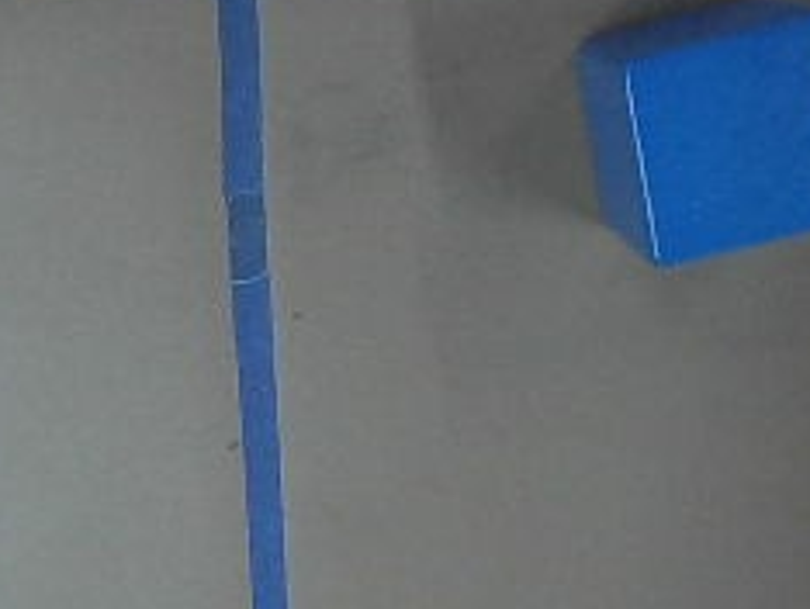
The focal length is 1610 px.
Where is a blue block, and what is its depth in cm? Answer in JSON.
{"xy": [711, 105], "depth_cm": 36.4}
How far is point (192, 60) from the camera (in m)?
0.406
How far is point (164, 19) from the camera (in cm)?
40.3
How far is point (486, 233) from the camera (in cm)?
42.4
